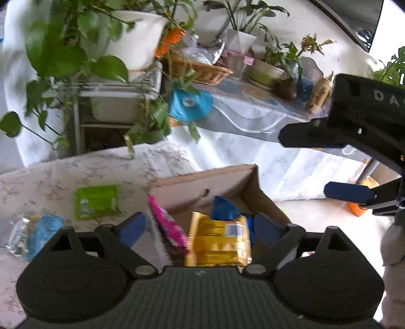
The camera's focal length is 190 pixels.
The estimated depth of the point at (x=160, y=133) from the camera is 39 cm.
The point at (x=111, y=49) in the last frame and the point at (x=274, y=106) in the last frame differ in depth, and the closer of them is the point at (x=111, y=49) in the last frame.
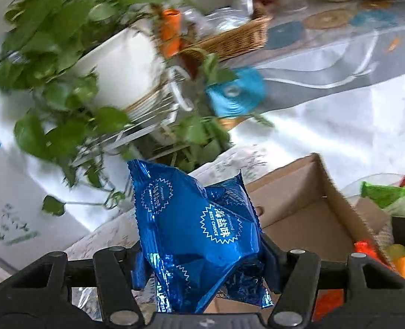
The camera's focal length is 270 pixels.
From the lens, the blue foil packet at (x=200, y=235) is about 11 cm away.
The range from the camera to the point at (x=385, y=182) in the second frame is 54 cm.
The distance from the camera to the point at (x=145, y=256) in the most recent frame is 11 cm.
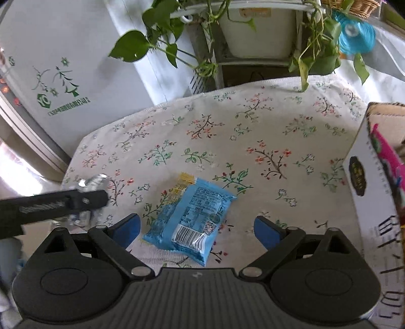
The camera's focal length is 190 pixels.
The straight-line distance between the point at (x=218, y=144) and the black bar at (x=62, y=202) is 18 cm.
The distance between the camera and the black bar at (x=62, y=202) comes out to 12 cm.
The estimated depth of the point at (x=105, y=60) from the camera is 25 cm.
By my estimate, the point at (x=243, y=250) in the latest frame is 15 cm from the camera.
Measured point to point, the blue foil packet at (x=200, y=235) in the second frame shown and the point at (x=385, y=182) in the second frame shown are 61 cm apart.
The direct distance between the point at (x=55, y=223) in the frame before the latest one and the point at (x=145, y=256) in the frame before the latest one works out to 54 cm.
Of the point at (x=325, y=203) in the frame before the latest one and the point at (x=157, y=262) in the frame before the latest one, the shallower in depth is the point at (x=157, y=262) in the frame before the latest one.
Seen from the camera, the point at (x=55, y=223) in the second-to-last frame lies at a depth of 54 cm.
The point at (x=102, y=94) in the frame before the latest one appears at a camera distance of 41 cm.
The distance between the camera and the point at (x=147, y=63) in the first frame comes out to 34 cm.
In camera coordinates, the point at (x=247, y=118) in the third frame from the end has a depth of 49 cm.
